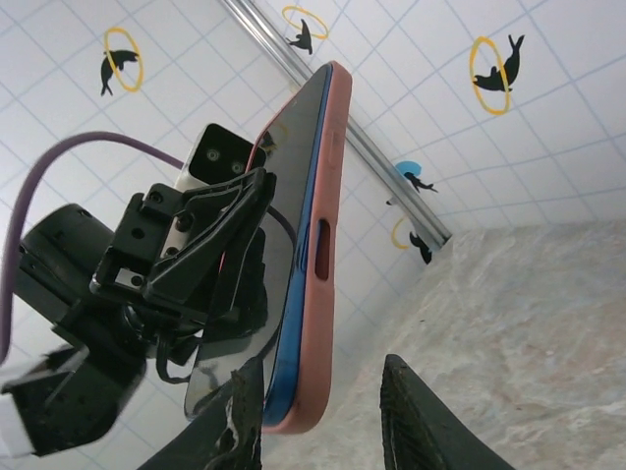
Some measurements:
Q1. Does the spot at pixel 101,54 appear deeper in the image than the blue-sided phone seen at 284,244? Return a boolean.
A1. true

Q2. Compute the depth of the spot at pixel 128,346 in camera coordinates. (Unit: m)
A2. 0.276 m from the camera.

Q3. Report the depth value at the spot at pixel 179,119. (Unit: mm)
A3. Roughly 704 mm.

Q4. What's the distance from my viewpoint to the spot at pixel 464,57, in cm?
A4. About 49.0 cm.

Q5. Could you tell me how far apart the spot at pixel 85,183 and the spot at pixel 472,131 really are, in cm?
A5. My estimate is 63.6 cm.

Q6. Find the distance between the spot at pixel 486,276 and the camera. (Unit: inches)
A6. I'd estimate 23.1 in.

